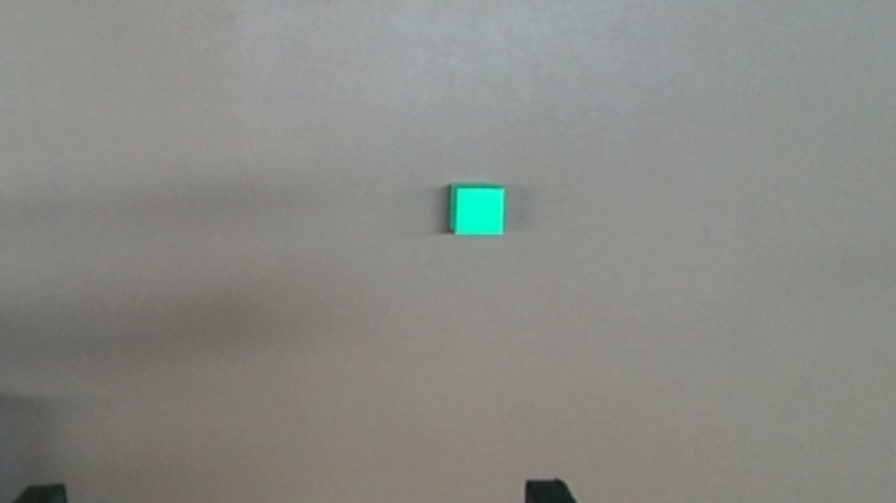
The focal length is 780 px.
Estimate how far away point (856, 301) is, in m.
0.623
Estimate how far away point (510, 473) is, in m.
0.647
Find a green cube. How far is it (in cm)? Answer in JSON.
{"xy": [476, 203], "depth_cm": 57.8}
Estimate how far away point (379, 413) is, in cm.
63.9
